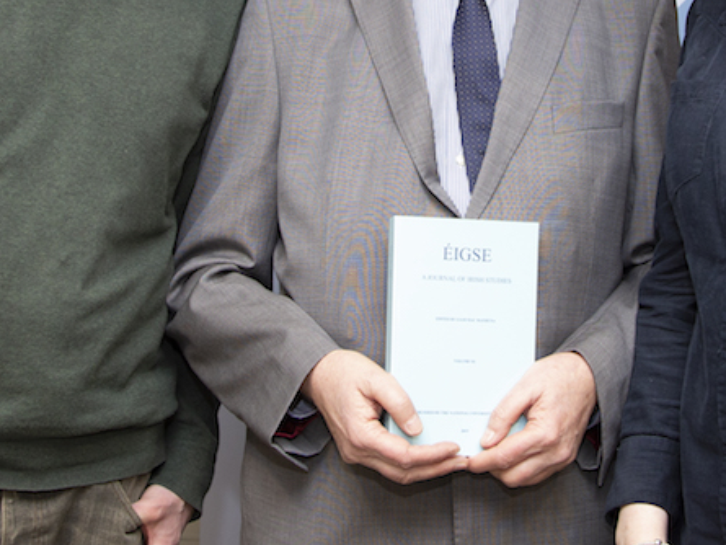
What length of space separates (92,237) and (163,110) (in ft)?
0.61

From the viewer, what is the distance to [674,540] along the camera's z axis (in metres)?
1.22

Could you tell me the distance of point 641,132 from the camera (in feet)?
4.55

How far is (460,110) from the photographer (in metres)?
1.38

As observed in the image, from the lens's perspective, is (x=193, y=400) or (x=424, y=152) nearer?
(x=424, y=152)

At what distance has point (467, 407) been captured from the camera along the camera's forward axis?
4.18ft

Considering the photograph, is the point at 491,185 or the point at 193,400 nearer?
the point at 491,185

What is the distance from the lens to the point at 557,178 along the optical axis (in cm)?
133

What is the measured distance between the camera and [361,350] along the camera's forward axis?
136cm

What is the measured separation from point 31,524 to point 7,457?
0.10 m

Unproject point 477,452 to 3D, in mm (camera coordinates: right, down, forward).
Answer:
(130, 198, 1266)

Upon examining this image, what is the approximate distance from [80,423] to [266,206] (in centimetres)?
35

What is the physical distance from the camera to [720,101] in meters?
1.14

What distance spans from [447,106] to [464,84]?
0.04 m

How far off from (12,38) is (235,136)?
11.8 inches

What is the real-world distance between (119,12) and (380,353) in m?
0.56

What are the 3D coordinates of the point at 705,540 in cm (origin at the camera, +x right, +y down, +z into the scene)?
(35, 27, 115)

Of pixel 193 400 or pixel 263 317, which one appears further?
pixel 193 400

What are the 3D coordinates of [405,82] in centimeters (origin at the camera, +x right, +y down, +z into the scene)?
(5, -24, 135)

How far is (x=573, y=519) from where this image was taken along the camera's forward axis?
1356mm

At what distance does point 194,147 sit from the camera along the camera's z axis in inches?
62.4
